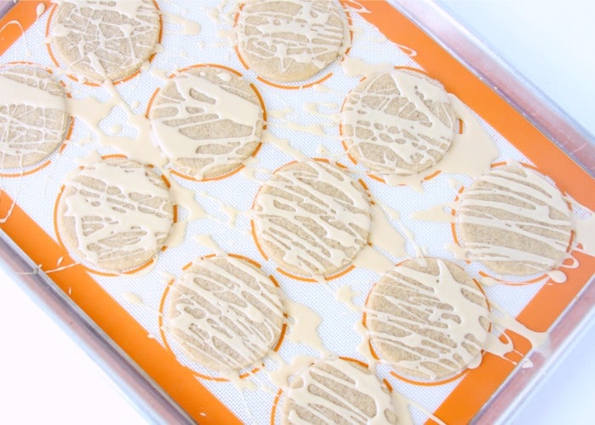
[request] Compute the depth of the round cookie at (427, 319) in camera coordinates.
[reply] 57.4 cm
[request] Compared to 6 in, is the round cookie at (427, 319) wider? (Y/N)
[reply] N
